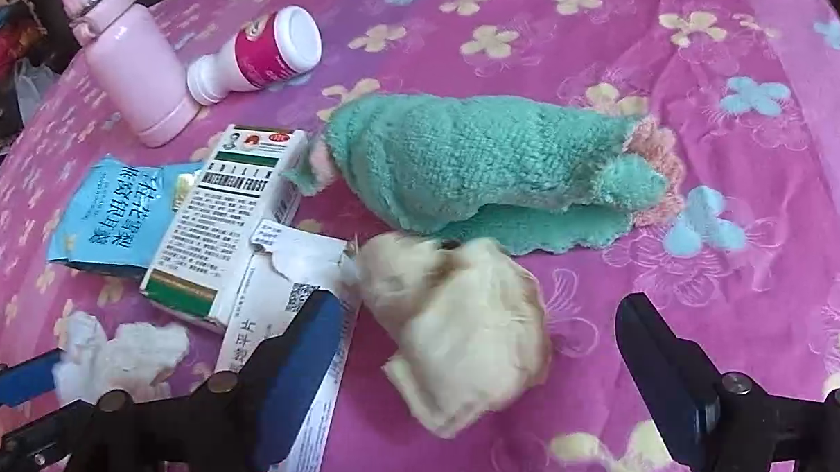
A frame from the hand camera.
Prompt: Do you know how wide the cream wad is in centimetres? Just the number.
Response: 4.4

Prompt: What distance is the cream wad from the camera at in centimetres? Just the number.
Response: 10.5

